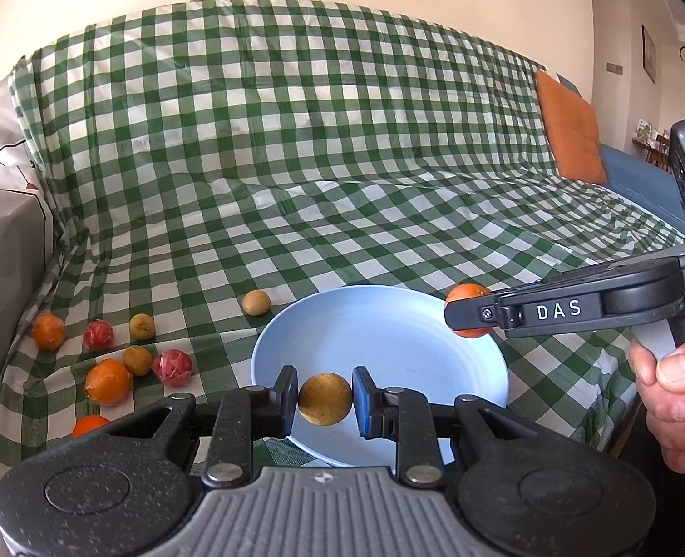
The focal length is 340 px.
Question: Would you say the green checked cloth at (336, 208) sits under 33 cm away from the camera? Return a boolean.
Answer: false

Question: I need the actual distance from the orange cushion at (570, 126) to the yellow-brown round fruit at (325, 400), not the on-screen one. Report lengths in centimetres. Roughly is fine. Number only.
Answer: 131

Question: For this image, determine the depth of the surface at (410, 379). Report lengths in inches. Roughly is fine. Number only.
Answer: 10

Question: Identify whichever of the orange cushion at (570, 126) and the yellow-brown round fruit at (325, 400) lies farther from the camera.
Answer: orange cushion

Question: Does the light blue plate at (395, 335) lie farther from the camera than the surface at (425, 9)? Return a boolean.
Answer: false

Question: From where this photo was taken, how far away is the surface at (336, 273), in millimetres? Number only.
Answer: 398

